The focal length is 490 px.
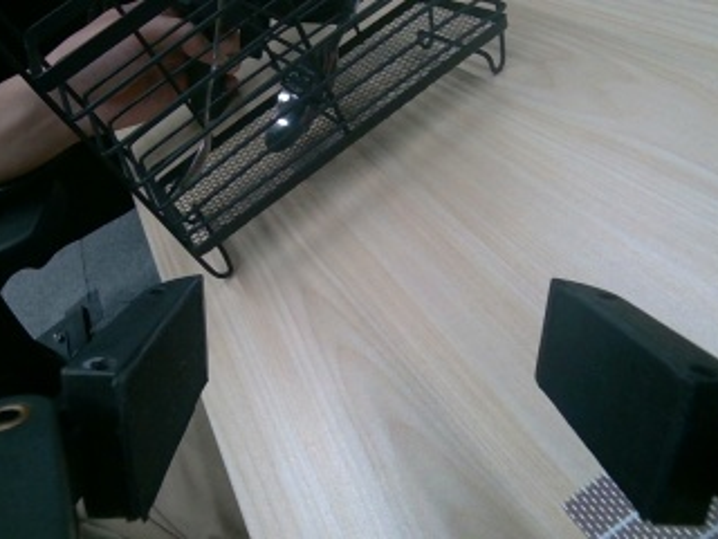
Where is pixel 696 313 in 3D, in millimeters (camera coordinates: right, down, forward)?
(114, 15, 173)

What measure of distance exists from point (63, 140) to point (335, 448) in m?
0.285

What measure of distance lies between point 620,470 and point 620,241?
0.460ft

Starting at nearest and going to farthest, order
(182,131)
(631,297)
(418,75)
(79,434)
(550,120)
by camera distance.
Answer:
(79,434) → (631,297) → (550,120) → (418,75) → (182,131)

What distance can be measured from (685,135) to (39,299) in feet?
5.751

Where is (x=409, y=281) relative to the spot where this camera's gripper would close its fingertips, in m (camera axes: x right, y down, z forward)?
(0.022, -0.003, 0.108)

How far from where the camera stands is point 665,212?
0.198 m

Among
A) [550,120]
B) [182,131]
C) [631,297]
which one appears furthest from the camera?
[182,131]

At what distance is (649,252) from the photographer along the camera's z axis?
19.1cm

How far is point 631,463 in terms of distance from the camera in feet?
0.250

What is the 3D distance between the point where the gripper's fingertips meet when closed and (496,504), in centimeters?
9.3

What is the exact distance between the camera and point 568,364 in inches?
3.65

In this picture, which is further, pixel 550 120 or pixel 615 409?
pixel 550 120

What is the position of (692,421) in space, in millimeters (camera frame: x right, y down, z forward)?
(44, 20, 67)

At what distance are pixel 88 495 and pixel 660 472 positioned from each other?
80 mm

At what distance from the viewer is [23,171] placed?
0.322 metres

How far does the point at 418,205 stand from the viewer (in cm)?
24.6

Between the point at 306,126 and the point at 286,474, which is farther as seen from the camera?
the point at 306,126

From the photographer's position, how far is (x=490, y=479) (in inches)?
6.47

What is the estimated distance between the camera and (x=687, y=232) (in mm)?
190

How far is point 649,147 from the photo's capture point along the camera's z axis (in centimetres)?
21.8

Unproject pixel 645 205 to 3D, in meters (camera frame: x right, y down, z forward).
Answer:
(0.114, -0.026, 0.203)

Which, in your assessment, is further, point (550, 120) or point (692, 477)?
point (550, 120)

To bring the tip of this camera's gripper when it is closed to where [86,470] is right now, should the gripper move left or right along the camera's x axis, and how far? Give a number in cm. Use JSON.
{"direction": "left", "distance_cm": 3.8}

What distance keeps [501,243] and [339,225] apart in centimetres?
8.3

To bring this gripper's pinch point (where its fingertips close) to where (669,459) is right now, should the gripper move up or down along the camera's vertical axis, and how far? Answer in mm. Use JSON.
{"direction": "down", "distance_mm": 17}

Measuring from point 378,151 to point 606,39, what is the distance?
133 mm
